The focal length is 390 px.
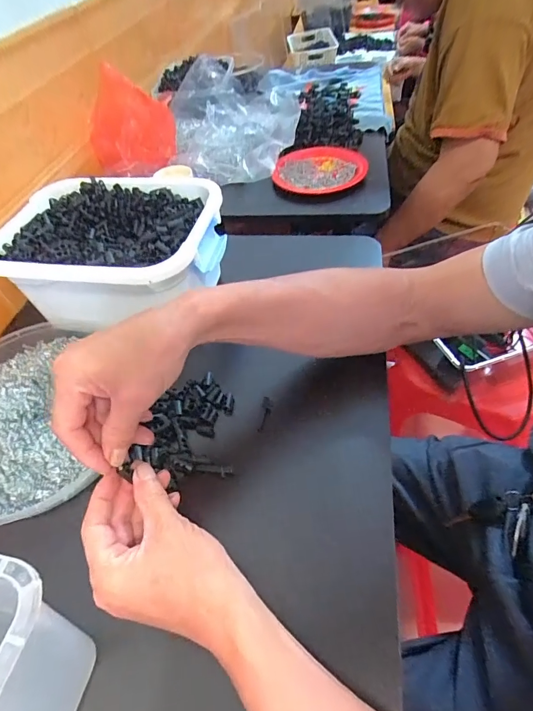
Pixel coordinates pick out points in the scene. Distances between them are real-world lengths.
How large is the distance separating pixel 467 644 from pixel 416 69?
1.814 m

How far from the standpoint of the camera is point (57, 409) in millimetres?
260

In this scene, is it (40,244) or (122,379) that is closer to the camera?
(122,379)

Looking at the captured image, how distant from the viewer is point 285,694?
0.221 meters

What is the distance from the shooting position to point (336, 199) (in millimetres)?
655

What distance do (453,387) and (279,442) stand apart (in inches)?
17.10

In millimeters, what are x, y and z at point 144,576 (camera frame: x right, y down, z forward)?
(-78, 141, 246)

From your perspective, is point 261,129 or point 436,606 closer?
point 261,129

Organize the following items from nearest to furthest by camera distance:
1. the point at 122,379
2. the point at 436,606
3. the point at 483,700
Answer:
the point at 122,379 < the point at 483,700 < the point at 436,606

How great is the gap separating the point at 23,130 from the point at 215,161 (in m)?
0.297

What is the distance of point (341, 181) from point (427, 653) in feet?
2.272

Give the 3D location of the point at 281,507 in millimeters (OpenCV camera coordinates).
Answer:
(16, 164, 418)

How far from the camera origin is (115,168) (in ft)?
2.284

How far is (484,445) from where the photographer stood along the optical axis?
0.532 meters

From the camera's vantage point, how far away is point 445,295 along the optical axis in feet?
1.150

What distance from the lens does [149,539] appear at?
262mm

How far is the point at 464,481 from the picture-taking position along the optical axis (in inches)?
20.10

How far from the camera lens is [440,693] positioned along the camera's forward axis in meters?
0.399

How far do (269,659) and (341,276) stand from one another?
0.294 m

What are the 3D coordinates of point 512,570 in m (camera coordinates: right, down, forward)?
(0.268, 0.234, 0.420)

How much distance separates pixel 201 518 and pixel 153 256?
0.278 metres

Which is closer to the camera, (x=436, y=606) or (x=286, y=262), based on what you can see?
(x=286, y=262)

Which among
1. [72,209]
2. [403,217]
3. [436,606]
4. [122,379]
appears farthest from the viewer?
[436,606]
